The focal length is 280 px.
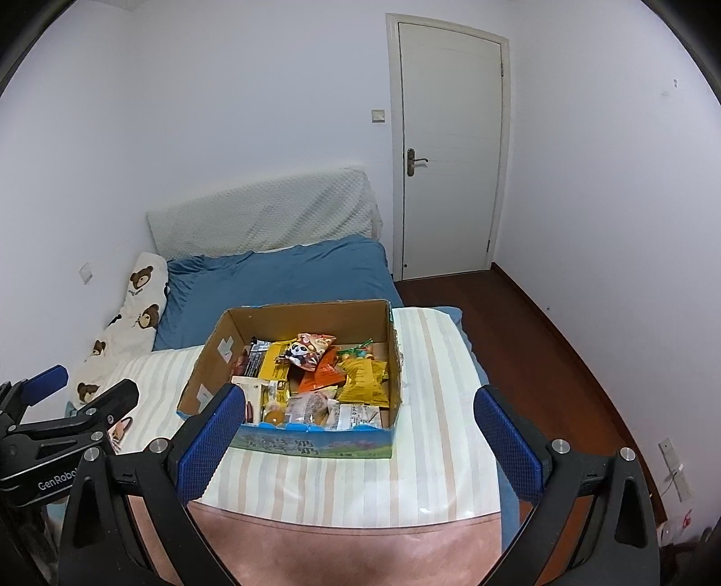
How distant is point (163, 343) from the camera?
1077mm

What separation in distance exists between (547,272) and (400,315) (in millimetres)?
1535

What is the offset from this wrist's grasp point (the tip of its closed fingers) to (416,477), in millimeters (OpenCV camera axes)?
(85, 215, 218)

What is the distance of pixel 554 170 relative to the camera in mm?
1243

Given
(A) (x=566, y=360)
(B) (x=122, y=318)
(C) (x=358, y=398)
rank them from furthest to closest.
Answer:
1. (A) (x=566, y=360)
2. (B) (x=122, y=318)
3. (C) (x=358, y=398)

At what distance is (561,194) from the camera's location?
4.141ft

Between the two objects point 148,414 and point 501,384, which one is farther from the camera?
point 501,384

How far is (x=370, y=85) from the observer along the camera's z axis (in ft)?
4.270

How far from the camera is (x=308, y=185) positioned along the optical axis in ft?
5.135

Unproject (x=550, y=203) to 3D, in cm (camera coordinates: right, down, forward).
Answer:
(123.3, -65.6, 137.8)

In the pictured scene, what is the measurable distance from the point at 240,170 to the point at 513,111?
1.930m

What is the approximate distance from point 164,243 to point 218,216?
47.1 centimetres

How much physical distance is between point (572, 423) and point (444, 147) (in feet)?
6.138

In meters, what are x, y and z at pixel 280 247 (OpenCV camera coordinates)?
(-0.503, -0.379, 1.735)

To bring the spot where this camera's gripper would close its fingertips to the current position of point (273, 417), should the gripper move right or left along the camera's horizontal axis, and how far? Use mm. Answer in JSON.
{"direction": "left", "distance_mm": 143}

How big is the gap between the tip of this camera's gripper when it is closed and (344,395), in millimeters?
309

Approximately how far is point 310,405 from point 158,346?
108.2 cm

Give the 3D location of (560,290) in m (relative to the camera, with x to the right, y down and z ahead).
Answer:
(1.322, -0.099, 1.464)

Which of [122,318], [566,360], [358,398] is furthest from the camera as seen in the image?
[566,360]

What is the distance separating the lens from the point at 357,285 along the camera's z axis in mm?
1321

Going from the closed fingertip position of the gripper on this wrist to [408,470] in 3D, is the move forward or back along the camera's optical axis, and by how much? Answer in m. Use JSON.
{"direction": "forward", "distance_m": 0.228}

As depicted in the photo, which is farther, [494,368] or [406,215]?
[406,215]

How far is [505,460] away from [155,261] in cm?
185.3

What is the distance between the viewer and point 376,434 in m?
0.315

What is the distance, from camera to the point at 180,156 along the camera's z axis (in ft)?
4.371

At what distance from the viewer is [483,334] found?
1668mm

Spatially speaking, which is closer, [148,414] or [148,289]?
[148,414]
